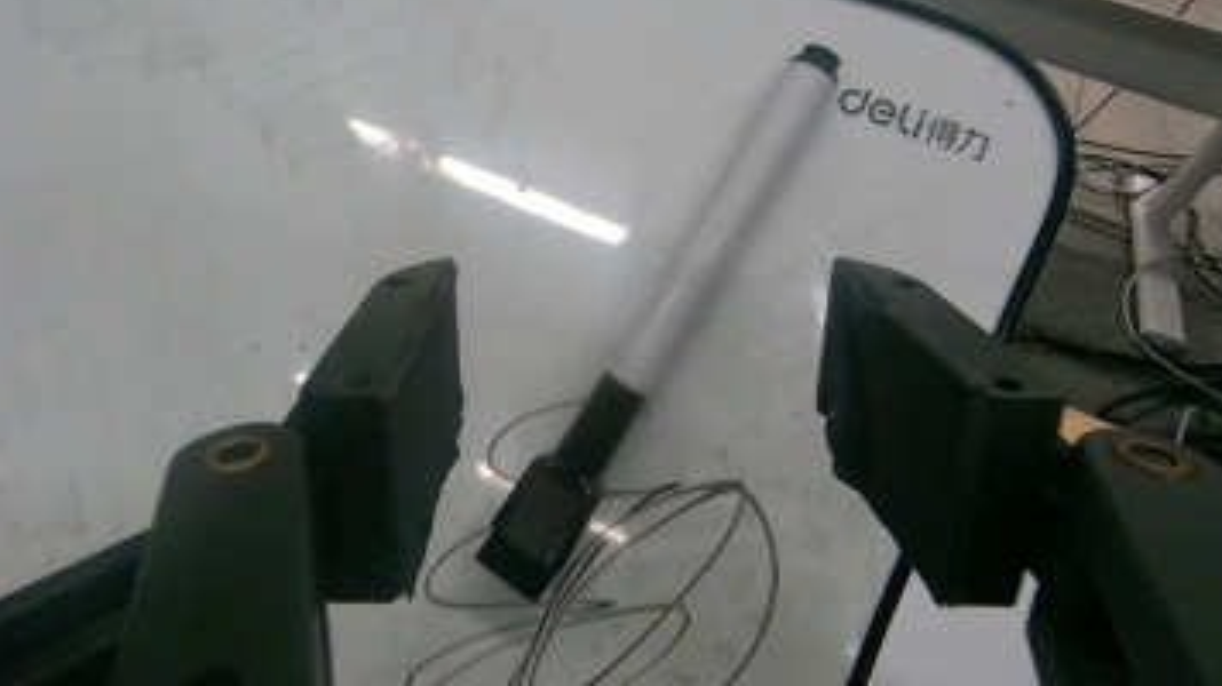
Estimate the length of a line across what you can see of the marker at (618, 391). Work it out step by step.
Physical size ≈ 12.5 cm
Endpoints: (504, 582), (824, 50)
Size in the image = √((824 - 504)² + (582 - 50)²) = 621 px
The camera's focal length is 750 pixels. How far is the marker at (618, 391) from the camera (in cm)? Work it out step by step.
Distance from the camera = focal length × physical size / size in the image = 750 × 12.5 / 621 = 15.1 cm
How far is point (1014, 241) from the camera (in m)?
0.14
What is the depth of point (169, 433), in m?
0.17
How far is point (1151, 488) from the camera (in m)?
0.06
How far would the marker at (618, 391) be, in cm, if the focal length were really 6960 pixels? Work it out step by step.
Distance from the camera = focal length × physical size / size in the image = 6960 × 12.5 / 621 = 140.1 cm
